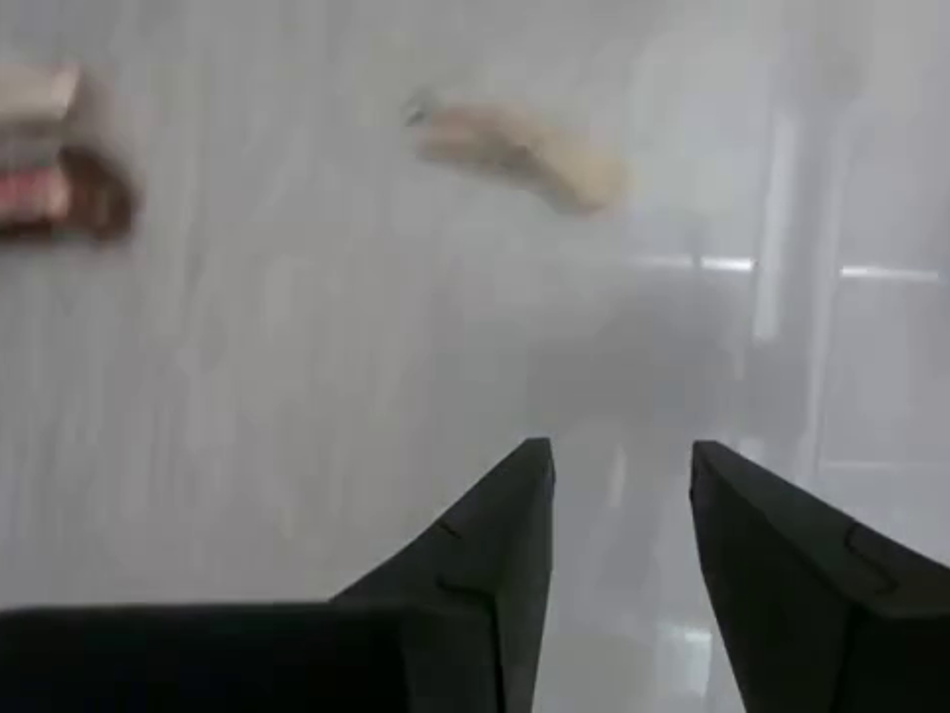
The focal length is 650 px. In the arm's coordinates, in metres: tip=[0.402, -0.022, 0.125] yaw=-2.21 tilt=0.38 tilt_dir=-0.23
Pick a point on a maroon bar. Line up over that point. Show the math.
Maroon bar: at (14, 199)
Going straight down, the gripper lands at: (645, 406)
Offset right in the image: about -0.230 m
Offset up in the image: about 0.076 m
Image right, in the arm's axes = (cos(yaw), sin(yaw)) = (cos(-2.21), sin(-2.21)) = (-0.597, -0.803)
Image up, in the arm's axes = (-sin(yaw), cos(yaw)) = (0.803, -0.597)
Move = offset right * image right + offset up * image up = -0.230 * (-0.597, -0.803) + 0.076 * (0.803, -0.597) = (0.198, 0.139) m
New position = tip + move = (0.402, -0.022) + (0.198, 0.139) = (0.600, 0.117) m
Distance to move = sqrt(0.198^2 + 0.139^2) = 0.242 m
Lined up already (within 0.02 m)? 0.242 >= 0.02, so no
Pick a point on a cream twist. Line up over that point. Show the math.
Cream twist: at (517, 153)
Going straight down, the gripper lands at: (645, 406)
Offset right in the image: about -0.046 m
Offset up in the image: about 0.092 m
Image right, in the arm's axes = (cos(yaw), sin(yaw)) = (cos(-2.21), sin(-2.21)) = (-0.597, -0.803)
Image up, in the arm's axes = (-sin(yaw), cos(yaw)) = (0.803, -0.597)
Move = offset right * image right + offset up * image up = -0.046 * (-0.597, -0.803) + 0.092 * (0.803, -0.597) = (0.101, -0.018) m
New position = tip + move = (0.402, -0.022) + (0.101, -0.018) = (0.503, -0.040) m
Distance to move = sqrt(0.101^2 + (-0.018)^2) = 0.103 m
Lined up already (within 0.02 m)? 0.103 >= 0.02, so no
